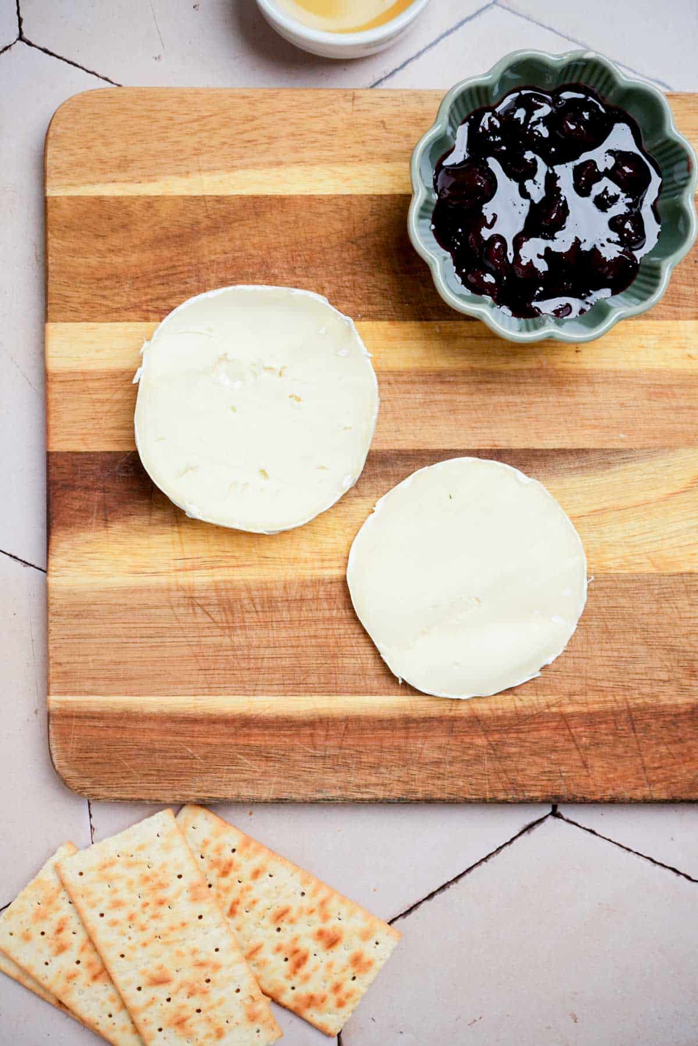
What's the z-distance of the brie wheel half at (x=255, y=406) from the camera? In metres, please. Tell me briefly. Its depth is about 0.50m.
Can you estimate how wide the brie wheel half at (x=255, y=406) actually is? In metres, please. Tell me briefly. The brie wheel half at (x=255, y=406): about 0.11m.
